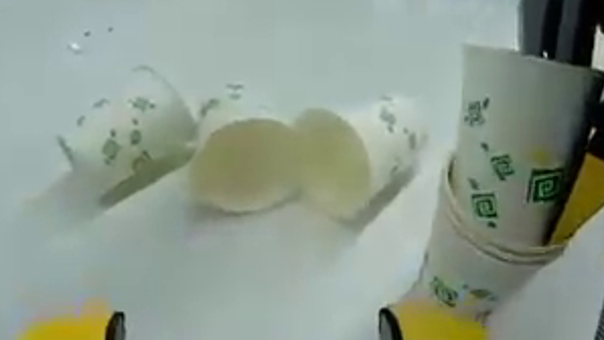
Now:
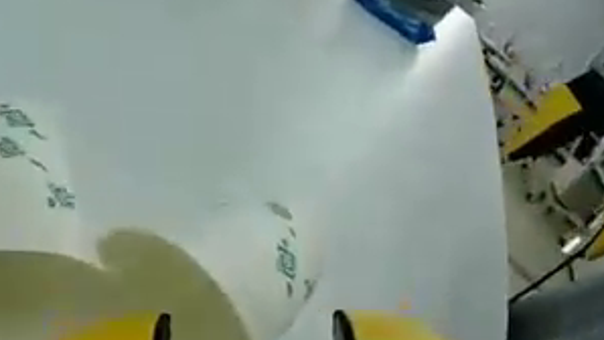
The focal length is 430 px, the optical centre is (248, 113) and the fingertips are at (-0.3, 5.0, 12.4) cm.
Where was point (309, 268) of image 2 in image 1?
[413, 126]
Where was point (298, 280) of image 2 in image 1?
[400, 129]
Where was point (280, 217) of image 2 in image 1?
[385, 100]
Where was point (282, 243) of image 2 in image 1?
[382, 109]
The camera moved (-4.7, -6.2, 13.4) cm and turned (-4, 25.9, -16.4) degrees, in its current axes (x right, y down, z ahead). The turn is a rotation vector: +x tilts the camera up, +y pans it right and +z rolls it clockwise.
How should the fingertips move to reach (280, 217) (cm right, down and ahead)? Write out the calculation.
Match in image 1: (385, 100)
Lens distortion: small
With the camera's turn undone = (385, 100) rotated by (4, -25.9, 16.4) degrees = (191, 81)
Disparity in y = 81 − 217 = -136 px
Pixels from centre = 81 − 113 = -32 px
Depth = (focal length × move down − pixels from centre × move ahead) ÷ disparity = (430 × (-6.2) − (-32) × 13.4) ÷ (-136) = (-2666 − (-428.8)) ÷ (-136) = -2237.2 ÷ (-136) = 16.4 cm
Right of the camera = (x − centre x) × depth ÷ focal length = (280 − 248) × 16.4 ÷ 430 = 1.2 cm
Down from the camera = (y − centre y) × depth ÷ focal length = (217 − 113) × 16.4 ÷ 430 = 4.0 cm
Offset = (right, down, depth) − fingertips = (1.2, 4.0, 16.4) − (-0.3, 5.0, 12.4) = (1.5, -1.0, 4.0) cm
Between the fingers? no
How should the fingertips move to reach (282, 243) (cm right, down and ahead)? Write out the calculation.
Match in image 1: (382, 109)
Lens distortion: small
With the camera's turn undone = (382, 109) rotated by (4, -25.9, 16.4) degrees = (186, 89)
Disparity in y = 89 − 243 = -154 px
Pixels from centre = 89 − 113 = -24 px
Depth = (focal length × move down − pixels from centre × move ahead) ÷ disparity = (430 × (-6.2) − (-24) × 13.4) ÷ (-154) = (-2666 − (-321.6)) ÷ (-154) = -2344.4 ÷ (-154) = 15.2 cm
Right of the camera ≈ 1.3 cm
Down from the camera ≈ 4.8 cm
Offset = (right, down, depth) − fingertips = (1.3, 4.8, 15.2) − (-0.3, 5.0, 12.4) = (1.6, -0.2, 2.8) cm
Between the fingers? no
